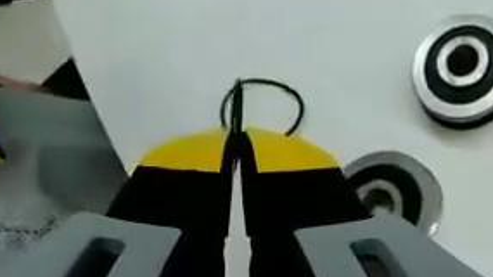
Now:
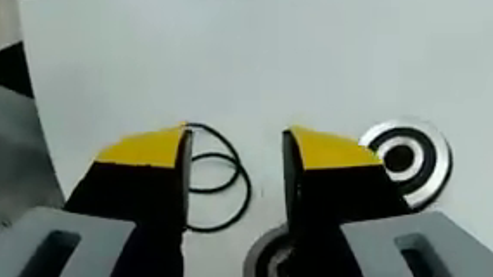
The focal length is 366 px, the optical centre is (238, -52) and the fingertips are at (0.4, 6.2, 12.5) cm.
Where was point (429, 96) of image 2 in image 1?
out of view
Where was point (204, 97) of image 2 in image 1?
[259, 53]
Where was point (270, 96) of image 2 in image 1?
[320, 33]
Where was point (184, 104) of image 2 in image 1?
[237, 64]
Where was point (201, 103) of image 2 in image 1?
[253, 58]
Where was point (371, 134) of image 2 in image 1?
[426, 43]
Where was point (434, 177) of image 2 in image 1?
out of view
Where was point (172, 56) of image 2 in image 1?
[215, 20]
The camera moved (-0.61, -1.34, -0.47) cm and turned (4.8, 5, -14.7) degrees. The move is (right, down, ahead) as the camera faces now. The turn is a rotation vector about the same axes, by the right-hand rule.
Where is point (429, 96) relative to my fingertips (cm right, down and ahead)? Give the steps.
In image 1: out of view, so can't triangulate
Depth by eye ≈ 15.1 cm
Right of the camera ≈ 9.4 cm
Down from the camera ≈ 7.2 cm
From the fingertips = (right, down, depth) - fingertips = (9.4, 7.2, 15.1) - (0.4, 6.2, 12.5) = (9.0, 1.0, 2.6) cm
Between the fingers? no
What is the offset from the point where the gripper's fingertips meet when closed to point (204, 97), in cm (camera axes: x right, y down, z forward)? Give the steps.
In image 1: (259, 53)
Lens distortion: too large to triangulate
Depth by eye ≈ 20.7 cm
Right of the camera ≈ -2.0 cm
Down from the camera ≈ 9.0 cm
From the fingertips = (right, down, depth) - fingertips = (-2.0, 9.0, 20.7) - (0.4, 6.2, 12.5) = (-2.4, 2.8, 8.2) cm
Between the fingers? no
